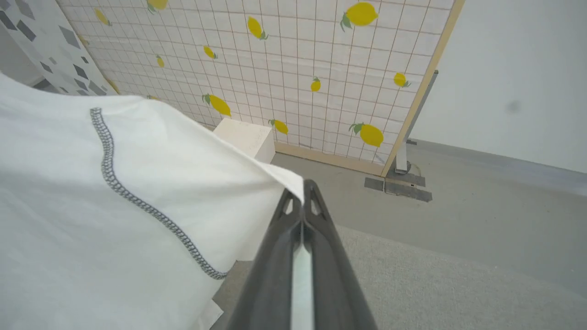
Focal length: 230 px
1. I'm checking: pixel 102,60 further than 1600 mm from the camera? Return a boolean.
false
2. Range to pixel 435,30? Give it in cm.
48.7 cm
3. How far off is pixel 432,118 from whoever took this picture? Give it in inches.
32.7 in
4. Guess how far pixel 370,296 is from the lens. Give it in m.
0.317 m
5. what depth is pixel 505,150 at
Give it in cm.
82.7 cm
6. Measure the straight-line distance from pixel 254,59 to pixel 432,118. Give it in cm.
66.4 cm
